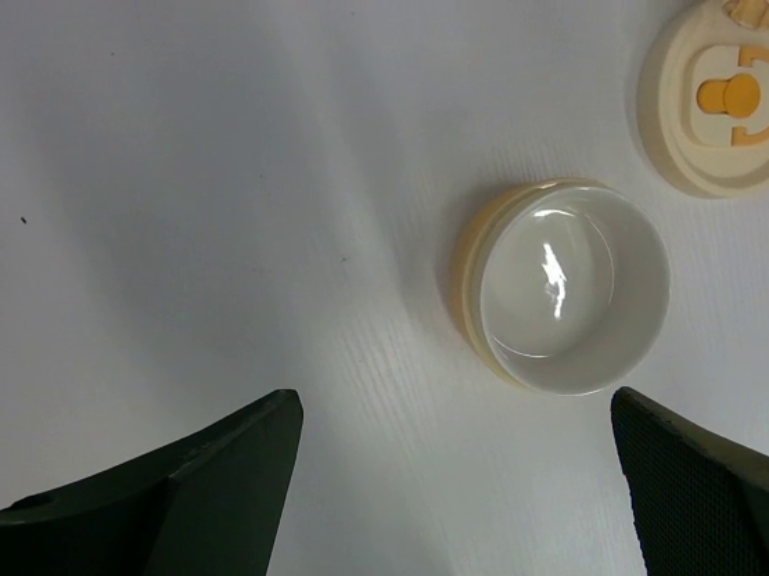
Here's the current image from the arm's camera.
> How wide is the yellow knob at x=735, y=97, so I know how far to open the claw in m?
0.019 m
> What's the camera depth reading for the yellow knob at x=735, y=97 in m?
0.314 m
